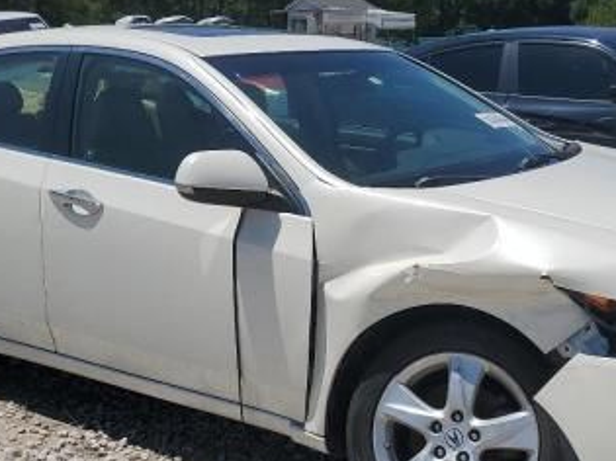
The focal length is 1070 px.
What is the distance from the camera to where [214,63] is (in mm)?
4025

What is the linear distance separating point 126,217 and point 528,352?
159 centimetres

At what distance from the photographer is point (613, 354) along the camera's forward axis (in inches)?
118

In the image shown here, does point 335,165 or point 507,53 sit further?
point 507,53

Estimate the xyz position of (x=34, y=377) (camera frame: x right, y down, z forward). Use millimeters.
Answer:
(-1299, 703, 5125)

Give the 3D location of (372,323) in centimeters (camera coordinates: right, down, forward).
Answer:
(20, 29, 335)

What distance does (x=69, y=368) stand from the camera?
4.26m

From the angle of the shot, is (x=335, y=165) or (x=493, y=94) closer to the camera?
(x=335, y=165)

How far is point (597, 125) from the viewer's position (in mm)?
7550

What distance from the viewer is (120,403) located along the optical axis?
4.77m

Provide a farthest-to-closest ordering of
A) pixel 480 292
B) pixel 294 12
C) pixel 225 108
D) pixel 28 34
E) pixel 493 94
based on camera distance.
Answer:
pixel 294 12, pixel 493 94, pixel 28 34, pixel 225 108, pixel 480 292

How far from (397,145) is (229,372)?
1.02 meters

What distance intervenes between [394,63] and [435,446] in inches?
77.0

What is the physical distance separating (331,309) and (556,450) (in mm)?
839

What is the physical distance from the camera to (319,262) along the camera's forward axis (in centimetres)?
345

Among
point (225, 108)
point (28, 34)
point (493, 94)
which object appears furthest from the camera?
point (493, 94)

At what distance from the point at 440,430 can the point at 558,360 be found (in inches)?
17.7

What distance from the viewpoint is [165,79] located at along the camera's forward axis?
4082 millimetres

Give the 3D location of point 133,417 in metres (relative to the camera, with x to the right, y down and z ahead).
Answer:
(-0.75, 0.80, 4.61)

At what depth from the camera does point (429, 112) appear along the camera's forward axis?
168 inches

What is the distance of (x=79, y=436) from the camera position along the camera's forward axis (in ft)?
14.5

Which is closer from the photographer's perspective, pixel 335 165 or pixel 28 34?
pixel 335 165

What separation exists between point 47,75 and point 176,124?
29.5 inches
